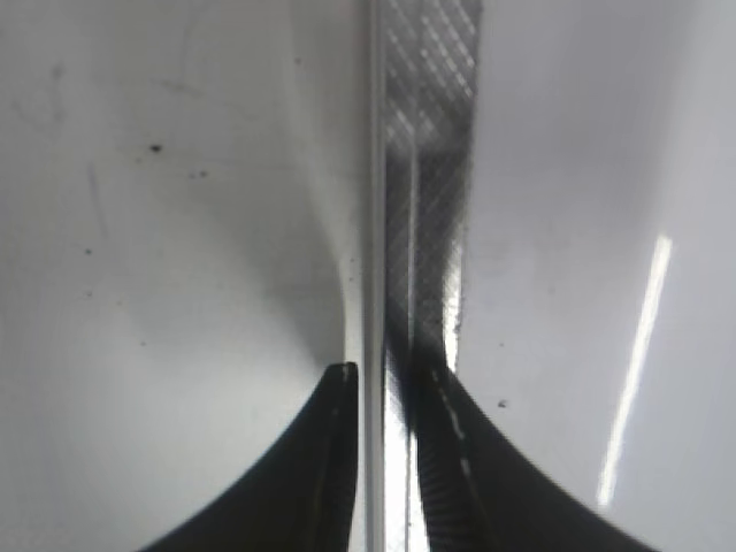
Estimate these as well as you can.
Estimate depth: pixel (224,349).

Approx. 12.4 cm.

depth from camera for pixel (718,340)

Approx. 13.5 cm.

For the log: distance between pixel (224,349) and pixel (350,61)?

Approx. 6.6 cm.

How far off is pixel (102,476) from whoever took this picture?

Approx. 13.4 cm.

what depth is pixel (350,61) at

Approx. 9.6 cm.

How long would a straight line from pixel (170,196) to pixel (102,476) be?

Approx. 7.2 cm.

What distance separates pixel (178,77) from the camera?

Approx. 9.9 cm.

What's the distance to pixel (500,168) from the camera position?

Approx. 10.6 cm.

